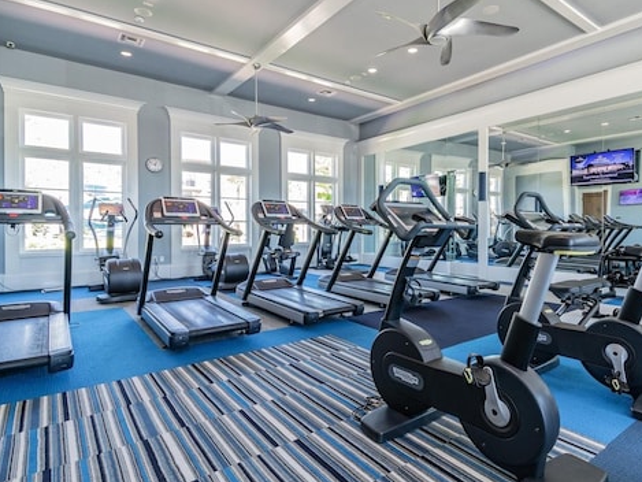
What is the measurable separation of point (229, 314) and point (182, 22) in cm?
421

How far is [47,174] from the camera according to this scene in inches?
285

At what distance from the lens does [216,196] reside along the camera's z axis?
8.83 meters

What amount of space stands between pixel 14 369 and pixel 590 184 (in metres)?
7.91

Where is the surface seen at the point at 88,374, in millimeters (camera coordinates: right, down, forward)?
(-1788, 1032, 3242)

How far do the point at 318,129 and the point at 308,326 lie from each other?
270 inches

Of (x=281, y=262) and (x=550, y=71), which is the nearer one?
(x=550, y=71)

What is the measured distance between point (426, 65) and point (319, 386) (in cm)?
591

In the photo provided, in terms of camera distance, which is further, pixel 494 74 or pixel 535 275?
pixel 494 74

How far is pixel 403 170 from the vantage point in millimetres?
10044

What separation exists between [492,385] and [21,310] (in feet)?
14.7

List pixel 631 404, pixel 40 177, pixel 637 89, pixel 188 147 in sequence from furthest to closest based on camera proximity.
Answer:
1. pixel 188 147
2. pixel 40 177
3. pixel 637 89
4. pixel 631 404

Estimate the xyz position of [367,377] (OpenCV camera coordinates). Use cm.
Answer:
(36, 103, 299)

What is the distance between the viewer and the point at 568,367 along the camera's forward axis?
3074mm

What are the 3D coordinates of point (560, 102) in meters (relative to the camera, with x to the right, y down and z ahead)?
(3.84, -2.22, 5.93)

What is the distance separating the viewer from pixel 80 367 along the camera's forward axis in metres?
3.39

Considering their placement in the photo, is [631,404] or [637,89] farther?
[637,89]

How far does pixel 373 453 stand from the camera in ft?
6.60

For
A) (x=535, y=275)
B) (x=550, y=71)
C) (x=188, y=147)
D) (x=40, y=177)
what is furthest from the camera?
(x=188, y=147)

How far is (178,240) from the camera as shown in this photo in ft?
27.2

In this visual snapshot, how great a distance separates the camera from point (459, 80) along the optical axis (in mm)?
7301

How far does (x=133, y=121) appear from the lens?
25.7ft

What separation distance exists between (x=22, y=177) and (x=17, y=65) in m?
1.83
